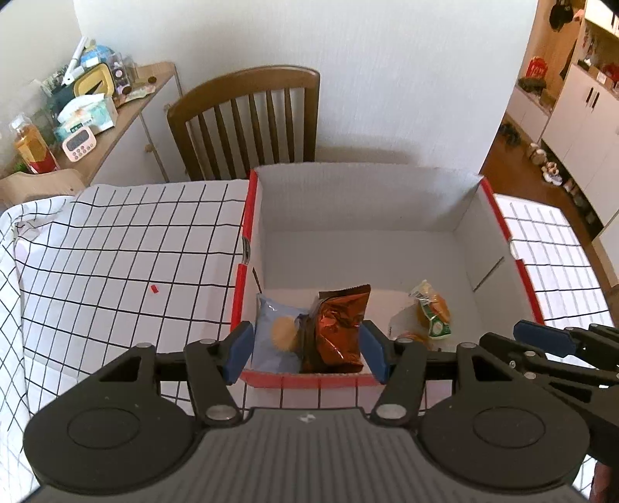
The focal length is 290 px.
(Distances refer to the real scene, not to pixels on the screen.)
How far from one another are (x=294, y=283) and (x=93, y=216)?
1.274 ft

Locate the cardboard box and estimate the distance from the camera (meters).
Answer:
(360, 201), 0.341 meters

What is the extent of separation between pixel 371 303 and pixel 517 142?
2595mm

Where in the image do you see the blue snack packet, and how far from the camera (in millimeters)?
(277,337), 273 millimeters

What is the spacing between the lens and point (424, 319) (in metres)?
0.301

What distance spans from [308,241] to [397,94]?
0.840 meters

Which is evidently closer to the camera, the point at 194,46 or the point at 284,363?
the point at 284,363

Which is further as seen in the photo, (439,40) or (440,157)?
(440,157)

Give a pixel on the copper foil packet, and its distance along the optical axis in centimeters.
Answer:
[341,329], 25.0 centimeters

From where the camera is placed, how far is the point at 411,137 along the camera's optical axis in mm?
1060

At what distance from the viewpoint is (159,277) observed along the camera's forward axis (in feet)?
1.137

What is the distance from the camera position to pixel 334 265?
1.172 ft

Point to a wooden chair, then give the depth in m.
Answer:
(257, 80), 0.691 m

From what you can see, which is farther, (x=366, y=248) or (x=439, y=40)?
(x=439, y=40)

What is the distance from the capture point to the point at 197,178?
790 mm

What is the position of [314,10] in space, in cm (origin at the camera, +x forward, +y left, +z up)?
(64.0, -2.2, 75.8)

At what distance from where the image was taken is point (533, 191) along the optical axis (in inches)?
62.89

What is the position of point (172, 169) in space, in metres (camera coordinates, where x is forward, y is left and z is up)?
(0.841, 0.438, 0.291)

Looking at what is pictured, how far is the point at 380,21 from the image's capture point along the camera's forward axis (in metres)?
0.662

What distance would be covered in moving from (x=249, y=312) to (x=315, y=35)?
0.895 metres

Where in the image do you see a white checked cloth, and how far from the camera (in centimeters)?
(116, 252), 36.9 centimeters

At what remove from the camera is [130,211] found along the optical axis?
0.413 m
